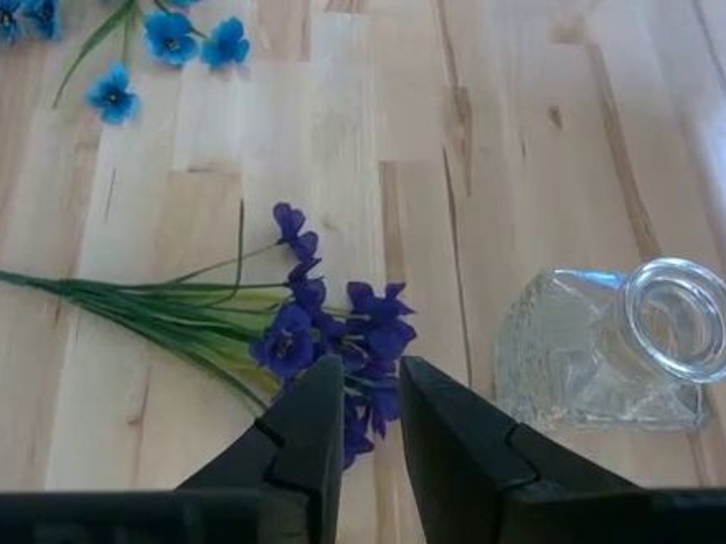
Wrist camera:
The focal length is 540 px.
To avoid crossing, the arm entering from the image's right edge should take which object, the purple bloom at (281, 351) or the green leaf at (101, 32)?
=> the purple bloom
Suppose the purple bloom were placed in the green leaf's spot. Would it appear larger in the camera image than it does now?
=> no
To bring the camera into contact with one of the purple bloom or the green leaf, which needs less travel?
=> the purple bloom
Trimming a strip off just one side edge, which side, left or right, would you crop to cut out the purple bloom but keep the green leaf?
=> right
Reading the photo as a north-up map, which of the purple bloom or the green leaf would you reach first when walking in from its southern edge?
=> the purple bloom
